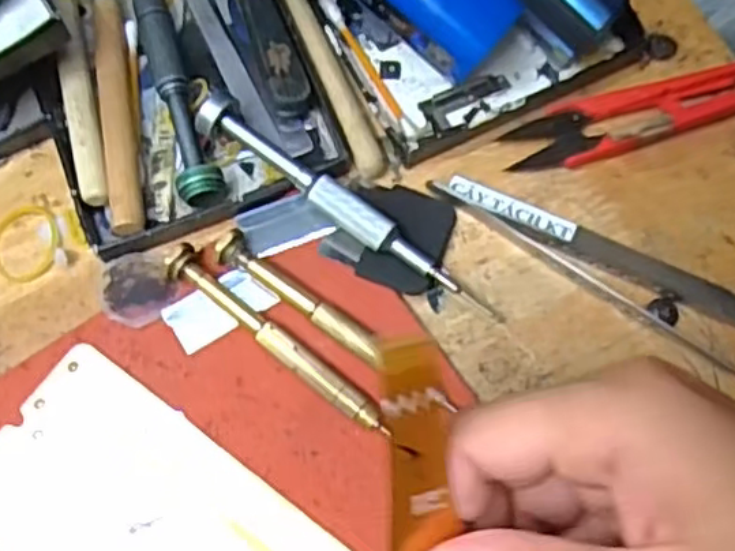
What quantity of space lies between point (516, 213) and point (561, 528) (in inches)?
4.54

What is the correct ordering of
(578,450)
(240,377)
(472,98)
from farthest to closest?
1. (472,98)
2. (240,377)
3. (578,450)

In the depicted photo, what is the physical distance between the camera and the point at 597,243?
0.306m

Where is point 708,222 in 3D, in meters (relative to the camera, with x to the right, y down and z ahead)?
(0.123, -0.019, 0.308)

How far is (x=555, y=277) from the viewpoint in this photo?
303mm

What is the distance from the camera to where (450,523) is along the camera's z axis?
22.1 centimetres

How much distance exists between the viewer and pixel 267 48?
316mm

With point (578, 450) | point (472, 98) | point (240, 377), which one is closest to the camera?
point (578, 450)

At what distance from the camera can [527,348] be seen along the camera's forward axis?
0.296m

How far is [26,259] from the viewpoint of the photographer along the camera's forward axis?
31.0 centimetres

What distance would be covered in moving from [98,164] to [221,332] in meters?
0.076

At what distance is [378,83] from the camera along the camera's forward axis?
324 millimetres

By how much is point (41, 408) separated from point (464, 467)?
15.3cm

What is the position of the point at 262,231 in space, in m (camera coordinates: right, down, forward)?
(-0.038, -0.016, 0.309)

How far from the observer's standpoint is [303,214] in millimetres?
314

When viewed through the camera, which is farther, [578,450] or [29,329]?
[29,329]

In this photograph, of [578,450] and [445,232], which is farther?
[445,232]

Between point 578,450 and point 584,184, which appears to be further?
point 584,184

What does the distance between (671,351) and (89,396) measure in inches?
7.84

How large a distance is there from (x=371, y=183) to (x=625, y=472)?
15.5cm

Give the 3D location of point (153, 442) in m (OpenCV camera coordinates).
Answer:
(-0.071, 0.056, 0.283)

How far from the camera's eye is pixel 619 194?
1.026 ft

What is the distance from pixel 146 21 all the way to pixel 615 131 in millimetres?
181
